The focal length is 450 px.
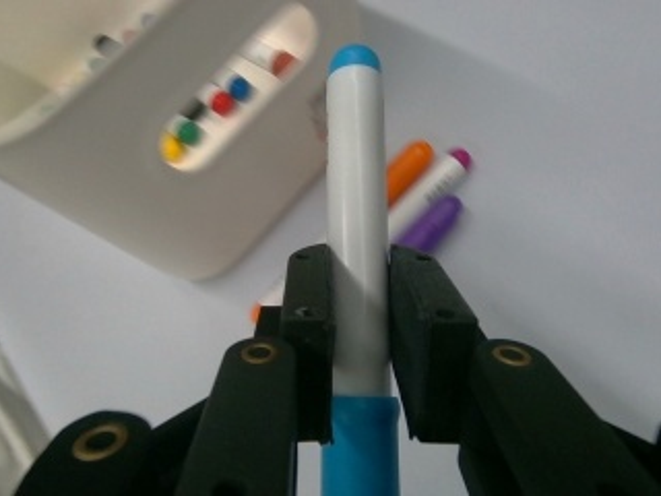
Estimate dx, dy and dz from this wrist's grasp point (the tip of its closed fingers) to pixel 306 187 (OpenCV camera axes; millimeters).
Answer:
(-19, -44, 160)

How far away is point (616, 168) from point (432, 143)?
96mm

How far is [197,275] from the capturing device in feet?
0.809

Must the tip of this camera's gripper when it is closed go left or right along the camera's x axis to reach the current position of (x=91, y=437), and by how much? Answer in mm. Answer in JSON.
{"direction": "left", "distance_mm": 34}

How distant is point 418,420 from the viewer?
0.250 ft

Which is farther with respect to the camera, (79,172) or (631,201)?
(631,201)

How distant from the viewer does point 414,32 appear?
0.999ft

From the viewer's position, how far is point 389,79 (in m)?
0.293

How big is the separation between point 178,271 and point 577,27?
27.7 cm

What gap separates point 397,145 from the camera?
0.272 metres

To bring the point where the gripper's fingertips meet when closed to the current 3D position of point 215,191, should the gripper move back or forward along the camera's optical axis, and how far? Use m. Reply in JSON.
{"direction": "forward", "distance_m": 0.089}

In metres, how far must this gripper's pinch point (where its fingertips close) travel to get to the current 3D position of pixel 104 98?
0.094

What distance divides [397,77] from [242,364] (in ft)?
0.873

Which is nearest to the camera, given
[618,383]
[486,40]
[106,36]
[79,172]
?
[79,172]

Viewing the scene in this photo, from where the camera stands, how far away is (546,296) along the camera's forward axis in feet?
0.725

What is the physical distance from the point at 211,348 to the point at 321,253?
0.169 metres

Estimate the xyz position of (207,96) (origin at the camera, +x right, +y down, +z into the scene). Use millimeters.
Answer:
(-83, -103, 301)

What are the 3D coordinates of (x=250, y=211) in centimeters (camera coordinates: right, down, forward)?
(-4.2, -1.9, 23.5)

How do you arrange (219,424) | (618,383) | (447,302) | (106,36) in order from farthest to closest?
(106,36), (618,383), (447,302), (219,424)

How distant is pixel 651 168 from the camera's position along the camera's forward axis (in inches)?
9.23

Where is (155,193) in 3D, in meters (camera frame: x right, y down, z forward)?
(-0.070, -0.022, 0.178)

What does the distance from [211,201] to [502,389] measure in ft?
0.555

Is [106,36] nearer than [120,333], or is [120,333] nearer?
[120,333]

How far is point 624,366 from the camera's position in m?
0.202

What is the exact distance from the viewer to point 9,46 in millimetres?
315

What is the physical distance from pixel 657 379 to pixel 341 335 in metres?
0.179

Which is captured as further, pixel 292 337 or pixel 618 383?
pixel 618 383
